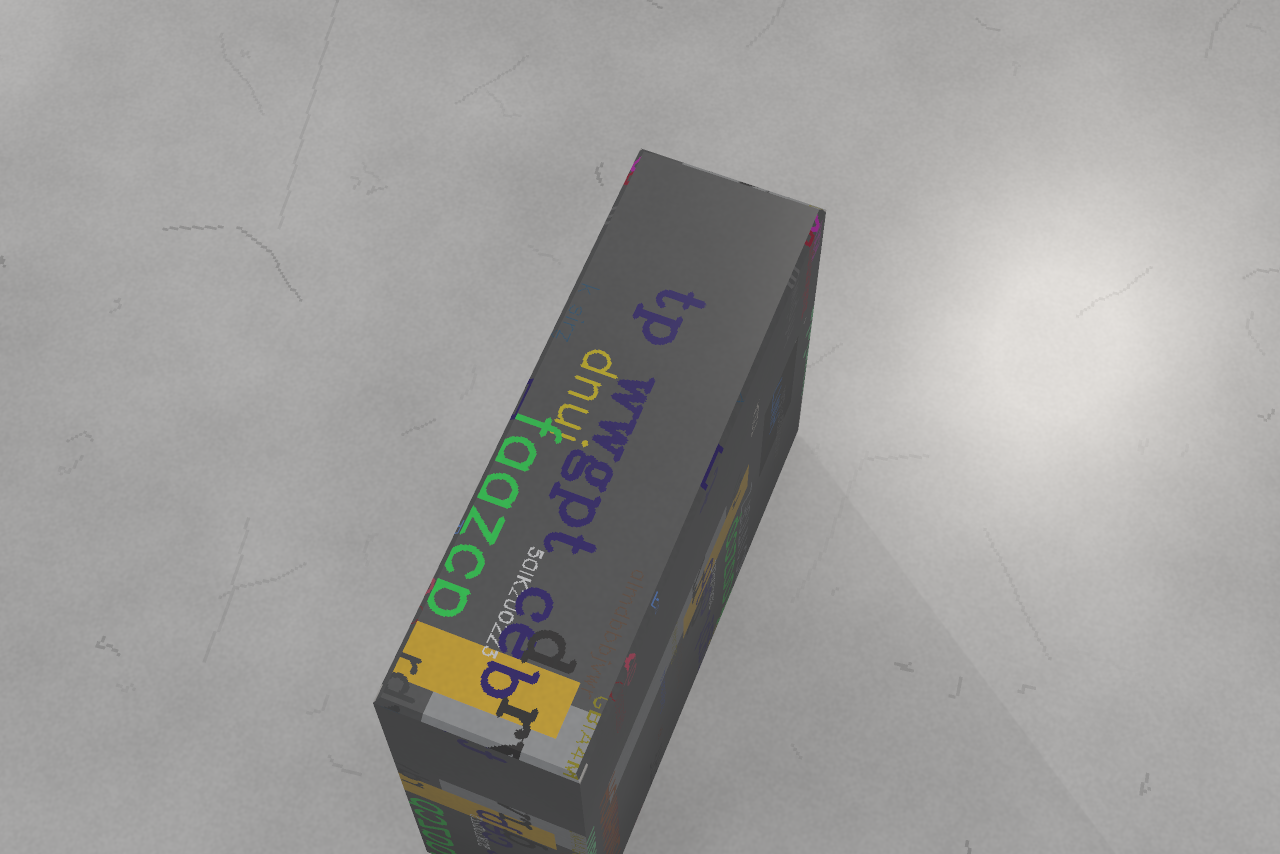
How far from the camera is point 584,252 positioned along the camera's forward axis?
0.371 m

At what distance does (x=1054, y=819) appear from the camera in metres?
0.325

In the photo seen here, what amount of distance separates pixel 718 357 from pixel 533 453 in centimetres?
2.8

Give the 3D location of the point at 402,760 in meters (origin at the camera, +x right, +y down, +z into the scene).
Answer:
(-0.031, 0.044, 0.281)

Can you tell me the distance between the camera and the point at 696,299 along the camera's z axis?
0.287 metres

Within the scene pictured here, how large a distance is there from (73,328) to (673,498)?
14.0 cm

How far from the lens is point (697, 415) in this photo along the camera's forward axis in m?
0.279

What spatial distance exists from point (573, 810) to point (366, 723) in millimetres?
72

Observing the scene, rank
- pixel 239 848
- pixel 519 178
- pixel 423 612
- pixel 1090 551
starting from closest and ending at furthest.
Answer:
pixel 423 612 < pixel 239 848 < pixel 1090 551 < pixel 519 178

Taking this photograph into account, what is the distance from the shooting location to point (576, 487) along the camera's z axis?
10.79 inches

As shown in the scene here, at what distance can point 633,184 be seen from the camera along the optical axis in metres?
0.295

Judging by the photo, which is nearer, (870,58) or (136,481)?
(136,481)

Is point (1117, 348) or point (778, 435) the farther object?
point (1117, 348)

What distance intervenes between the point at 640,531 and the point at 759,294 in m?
0.038

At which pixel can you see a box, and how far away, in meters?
(608, 523), 0.272 meters

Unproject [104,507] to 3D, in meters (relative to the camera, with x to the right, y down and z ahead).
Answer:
(-0.088, 0.013, 0.350)

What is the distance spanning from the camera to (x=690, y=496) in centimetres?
27.3

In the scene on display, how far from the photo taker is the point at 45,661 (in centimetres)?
33.8
